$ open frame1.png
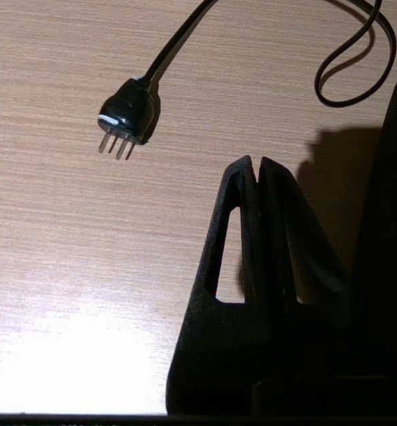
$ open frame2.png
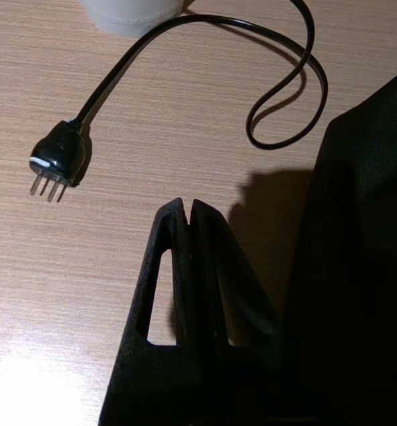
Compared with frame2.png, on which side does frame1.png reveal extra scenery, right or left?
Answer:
left
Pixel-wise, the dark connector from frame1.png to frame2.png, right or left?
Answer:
left
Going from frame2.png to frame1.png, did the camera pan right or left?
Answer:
left
